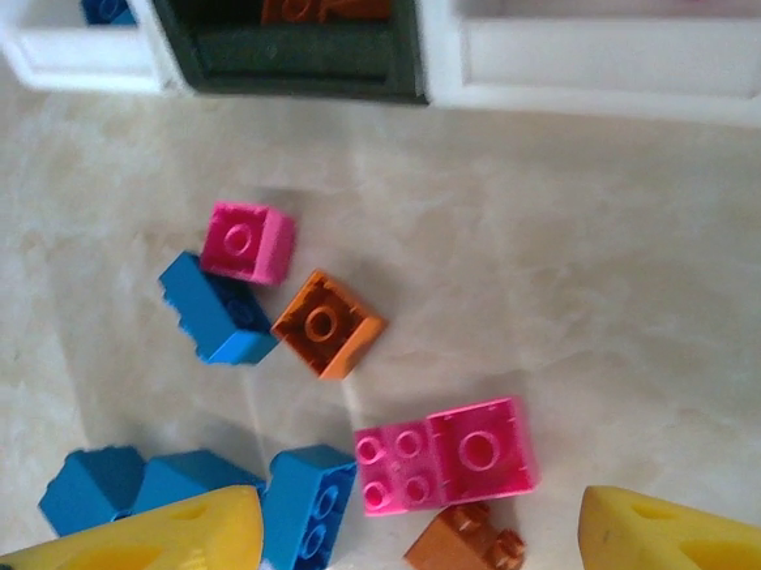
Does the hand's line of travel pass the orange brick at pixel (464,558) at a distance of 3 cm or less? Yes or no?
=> no
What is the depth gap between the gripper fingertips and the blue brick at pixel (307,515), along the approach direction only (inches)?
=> 2.6 in
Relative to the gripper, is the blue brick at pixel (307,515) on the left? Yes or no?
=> yes
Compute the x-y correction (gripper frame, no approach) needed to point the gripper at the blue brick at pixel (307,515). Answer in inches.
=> left: 1.6 in / down: 2.8 in
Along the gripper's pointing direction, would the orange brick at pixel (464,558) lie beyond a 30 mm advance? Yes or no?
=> yes
